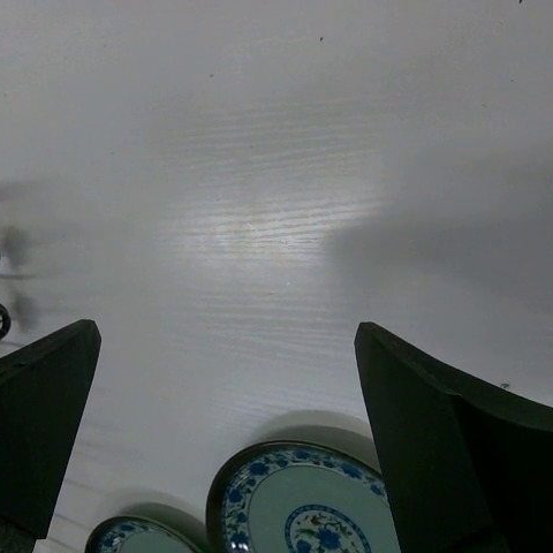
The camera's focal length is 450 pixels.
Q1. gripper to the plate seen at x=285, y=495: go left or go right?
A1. right

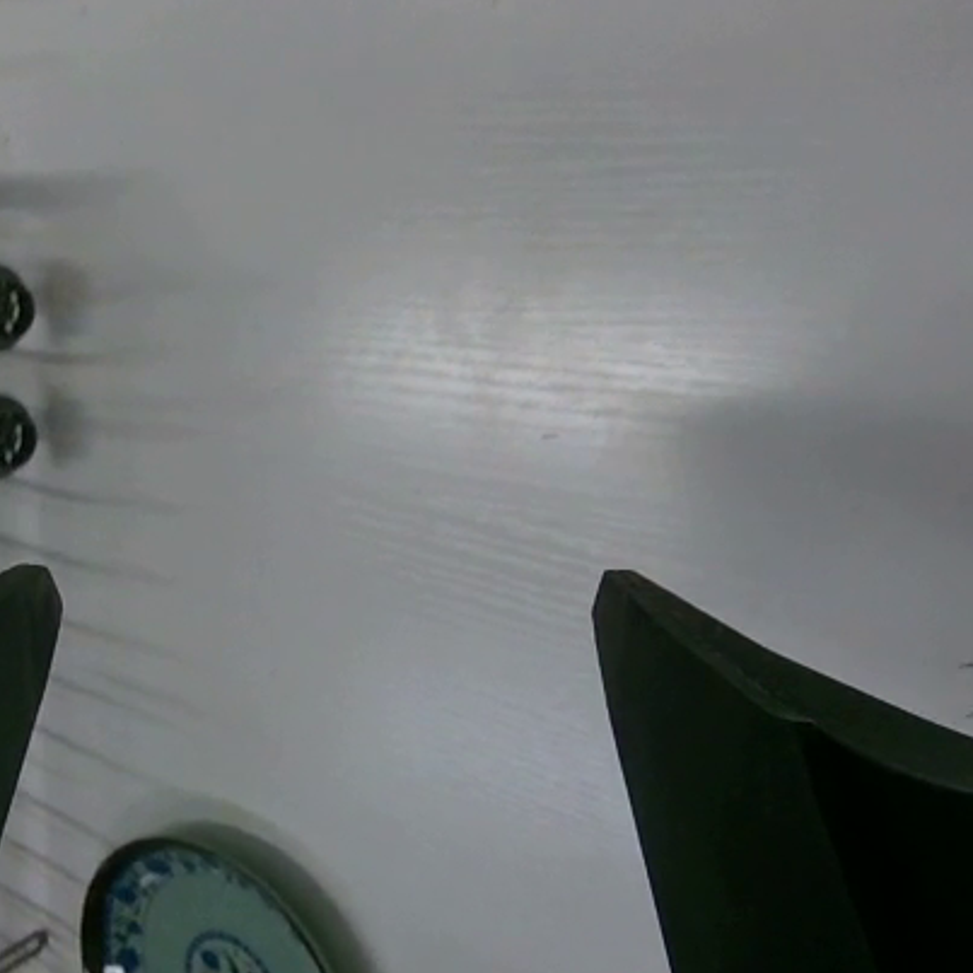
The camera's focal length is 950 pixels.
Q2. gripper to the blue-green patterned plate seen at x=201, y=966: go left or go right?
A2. left

